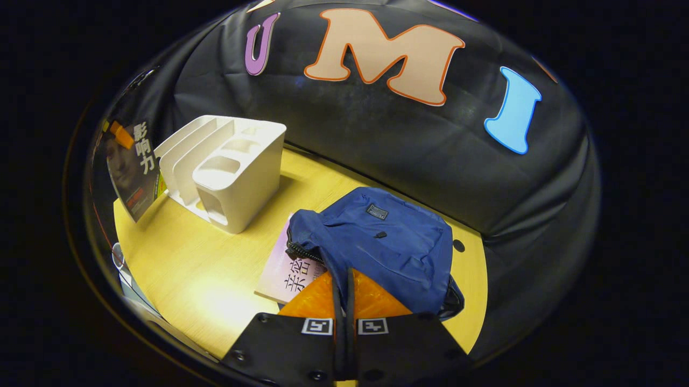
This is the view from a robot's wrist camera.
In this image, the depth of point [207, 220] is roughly 258 millimetres.
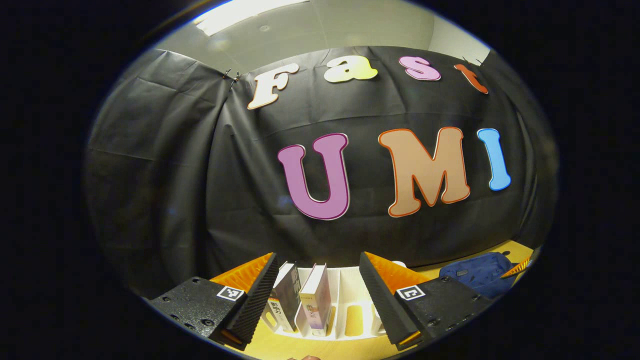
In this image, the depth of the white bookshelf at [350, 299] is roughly 358 millimetres.
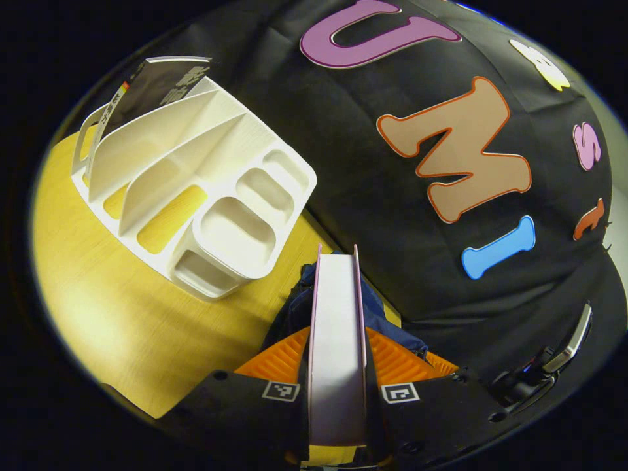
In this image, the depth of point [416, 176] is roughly 405 millimetres.
